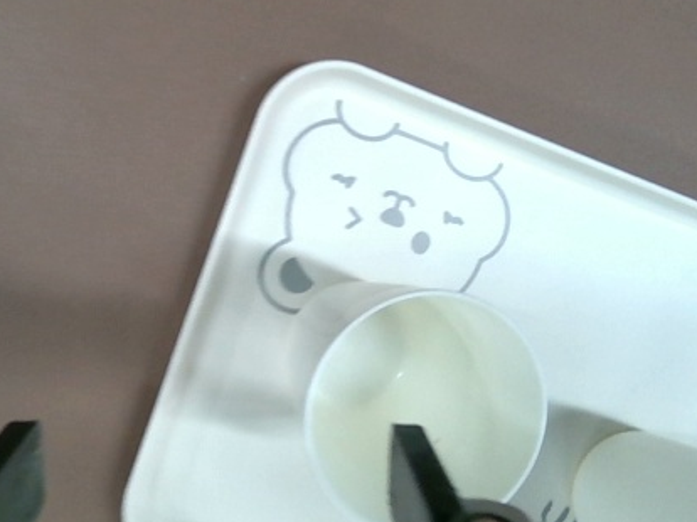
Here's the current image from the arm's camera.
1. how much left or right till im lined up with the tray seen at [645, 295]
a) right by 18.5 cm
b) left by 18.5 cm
a
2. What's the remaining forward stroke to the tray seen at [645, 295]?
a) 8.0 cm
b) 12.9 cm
b
